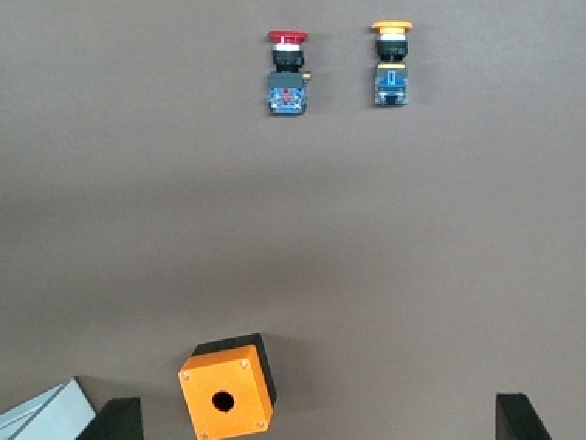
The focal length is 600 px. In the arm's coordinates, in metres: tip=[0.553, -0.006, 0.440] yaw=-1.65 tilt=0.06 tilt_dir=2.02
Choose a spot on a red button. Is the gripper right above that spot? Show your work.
Red button: at (287, 70)
Spot straight below the gripper: (367, 182)
Gap right in the picture ~ -0.072 m
Gap up in the picture ~ 0.111 m
Picture right, in the arm's axes = (cos(yaw), sin(yaw)) = (cos(-1.65), sin(-1.65)) = (-0.079, -0.997)
Picture up, in the arm's axes = (-sin(yaw), cos(yaw)) = (0.997, -0.079)
Move = gap right * picture right + gap up * picture up = -0.072 * (-0.079, -0.997) + 0.111 * (0.997, -0.079) = (0.116, 0.063) m
New position = tip + move = (0.553, -0.006) + (0.116, 0.063) = (0.669, 0.057) m
Length of the move = sqrt(0.116**2 + 0.063**2) = 0.132 m
Lined up (within 0.02 m)? 0.132 >= 0.02, so no
